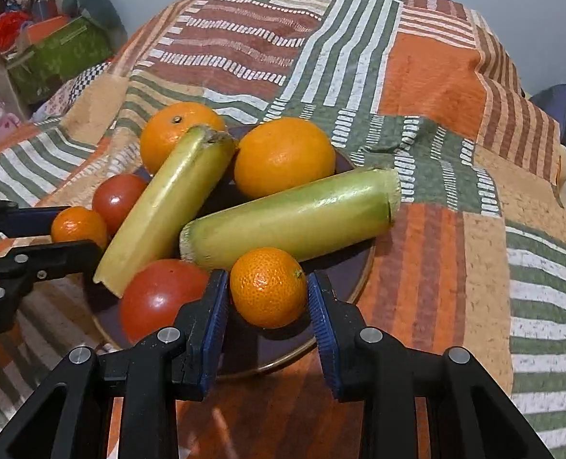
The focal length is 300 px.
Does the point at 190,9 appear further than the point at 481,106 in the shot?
Yes

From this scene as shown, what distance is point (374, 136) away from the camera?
0.809 feet

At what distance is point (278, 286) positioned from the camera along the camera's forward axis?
4.30 inches

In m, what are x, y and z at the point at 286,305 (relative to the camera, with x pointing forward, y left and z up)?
(0.110, -0.001, -0.029)

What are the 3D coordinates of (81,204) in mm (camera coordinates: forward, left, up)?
(220, 178, 20)

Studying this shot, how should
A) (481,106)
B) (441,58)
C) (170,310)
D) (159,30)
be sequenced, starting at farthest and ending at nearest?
(159,30), (441,58), (481,106), (170,310)

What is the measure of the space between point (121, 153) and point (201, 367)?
0.225 metres

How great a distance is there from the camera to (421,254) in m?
0.163

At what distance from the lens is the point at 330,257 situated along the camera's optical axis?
158mm

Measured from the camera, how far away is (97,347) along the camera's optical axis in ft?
0.455

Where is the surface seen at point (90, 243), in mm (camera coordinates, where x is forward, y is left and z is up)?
(139, 105, -10)

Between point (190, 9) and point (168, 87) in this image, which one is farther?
point (190, 9)

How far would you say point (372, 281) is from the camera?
6.14 inches

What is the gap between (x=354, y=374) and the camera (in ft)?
0.222

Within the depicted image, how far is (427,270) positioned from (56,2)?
1.682m

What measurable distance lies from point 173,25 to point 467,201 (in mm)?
417

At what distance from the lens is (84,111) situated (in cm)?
31.3

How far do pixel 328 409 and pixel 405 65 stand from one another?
308 millimetres

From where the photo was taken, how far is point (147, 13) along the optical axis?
1.028 meters

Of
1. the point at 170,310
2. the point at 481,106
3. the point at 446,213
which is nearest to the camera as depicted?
the point at 170,310

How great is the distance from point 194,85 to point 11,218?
0.796 feet

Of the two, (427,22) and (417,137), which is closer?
(417,137)

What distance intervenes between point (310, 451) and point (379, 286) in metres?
0.093
